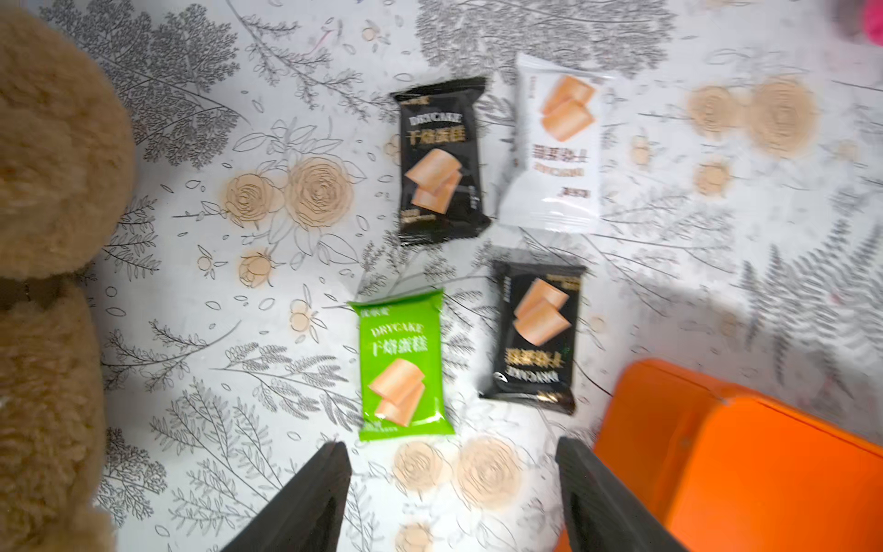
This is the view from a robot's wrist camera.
Carrying the green cookie packet seen at 400,324 to the white packet seen at 550,200 means a horizontal move to the right in the frame.
The white packet seen at 550,200 is the target; the vertical direction the green cookie packet seen at 400,324 needs to travel in the image is up.
the on-screen vertical direction for getting the green cookie packet seen at 400,324 to the black packet seen at 437,108 is up
